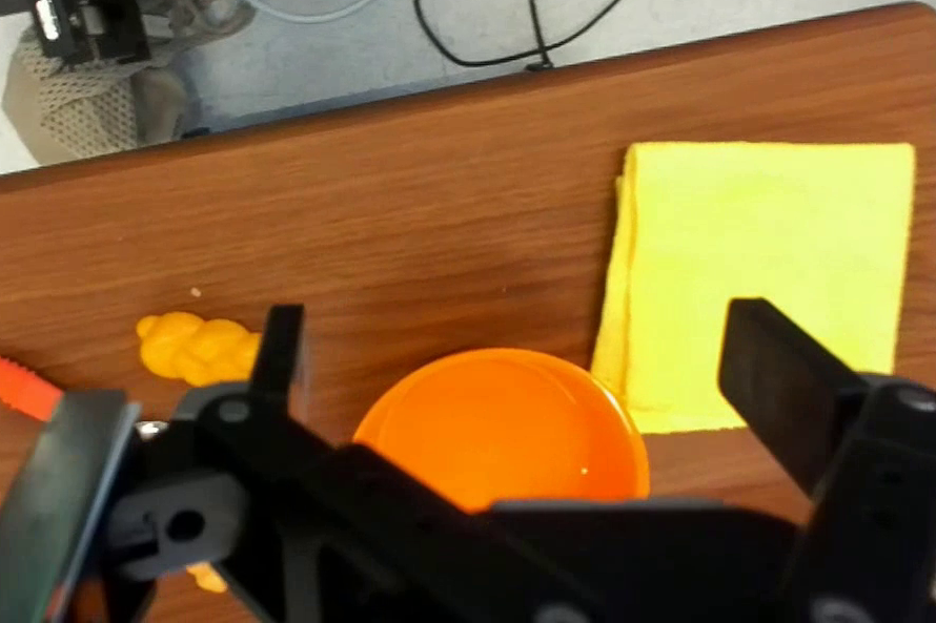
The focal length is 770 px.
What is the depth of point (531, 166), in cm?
40.5
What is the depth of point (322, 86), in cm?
119.7
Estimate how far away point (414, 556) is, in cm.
7.9
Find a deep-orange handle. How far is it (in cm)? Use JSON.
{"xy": [15, 387], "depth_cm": 41.6}
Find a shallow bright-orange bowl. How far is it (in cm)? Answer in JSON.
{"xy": [504, 424], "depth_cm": 43.2}
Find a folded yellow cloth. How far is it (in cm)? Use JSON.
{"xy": [767, 256], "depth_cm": 40.3}
